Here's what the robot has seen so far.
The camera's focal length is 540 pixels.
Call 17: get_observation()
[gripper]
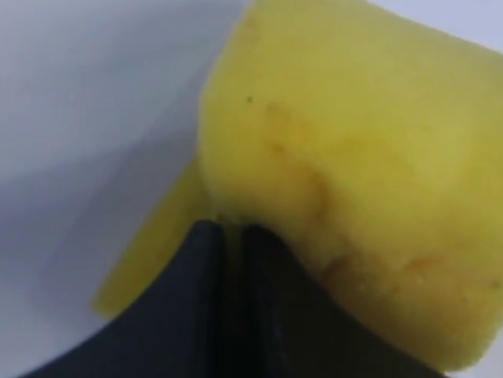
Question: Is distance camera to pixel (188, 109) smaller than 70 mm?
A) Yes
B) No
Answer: B) No

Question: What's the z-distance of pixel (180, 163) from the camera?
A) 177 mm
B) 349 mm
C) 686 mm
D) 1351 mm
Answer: A) 177 mm

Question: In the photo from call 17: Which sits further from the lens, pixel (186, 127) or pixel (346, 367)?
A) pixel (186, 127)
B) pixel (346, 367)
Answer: A) pixel (186, 127)

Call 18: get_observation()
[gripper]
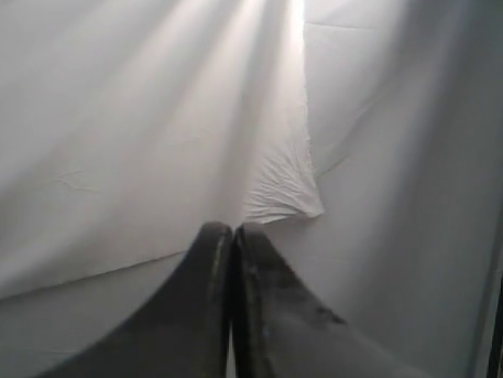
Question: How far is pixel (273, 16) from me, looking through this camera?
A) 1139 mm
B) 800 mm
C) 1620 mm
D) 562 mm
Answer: A) 1139 mm

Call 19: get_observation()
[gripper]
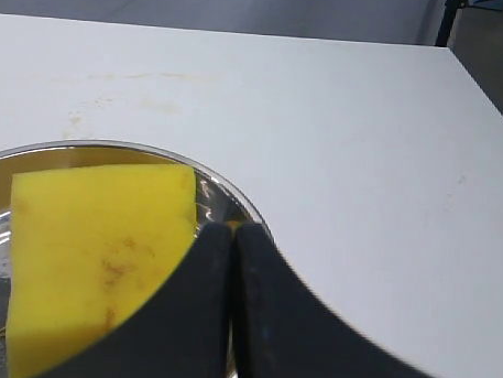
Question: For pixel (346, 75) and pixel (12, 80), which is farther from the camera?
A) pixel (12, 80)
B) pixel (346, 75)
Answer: B) pixel (346, 75)

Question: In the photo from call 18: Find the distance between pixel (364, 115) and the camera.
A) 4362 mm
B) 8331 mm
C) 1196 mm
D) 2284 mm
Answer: C) 1196 mm

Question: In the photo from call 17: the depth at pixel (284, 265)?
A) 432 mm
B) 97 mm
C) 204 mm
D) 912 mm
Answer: B) 97 mm

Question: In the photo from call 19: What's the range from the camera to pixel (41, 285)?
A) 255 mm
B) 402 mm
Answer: A) 255 mm

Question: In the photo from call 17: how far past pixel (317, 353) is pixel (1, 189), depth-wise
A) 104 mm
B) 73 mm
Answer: A) 104 mm

